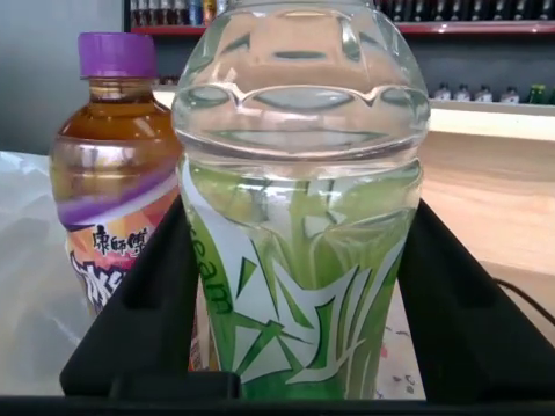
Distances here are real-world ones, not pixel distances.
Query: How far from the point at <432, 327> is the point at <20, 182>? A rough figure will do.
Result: approximately 0.22 m
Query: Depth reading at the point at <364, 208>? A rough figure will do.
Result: approximately 0.08 m
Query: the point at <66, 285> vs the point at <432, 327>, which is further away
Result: the point at <66, 285>
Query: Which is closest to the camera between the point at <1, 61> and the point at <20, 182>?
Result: the point at <20, 182>
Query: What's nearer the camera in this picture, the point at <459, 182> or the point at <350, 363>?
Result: the point at <350, 363>
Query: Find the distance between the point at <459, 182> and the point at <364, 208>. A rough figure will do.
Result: approximately 0.41 m
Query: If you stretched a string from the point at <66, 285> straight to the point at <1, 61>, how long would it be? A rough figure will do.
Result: approximately 0.33 m
